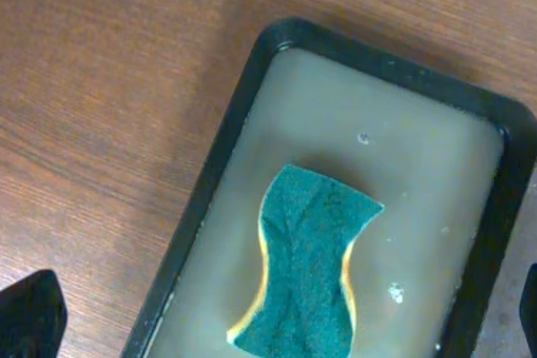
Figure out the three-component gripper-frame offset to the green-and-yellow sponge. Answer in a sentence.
The fingertips need to go 0.001 m to the right, 0.153 m down and 0.124 m forward.

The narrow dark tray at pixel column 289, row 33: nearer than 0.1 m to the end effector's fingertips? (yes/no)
no

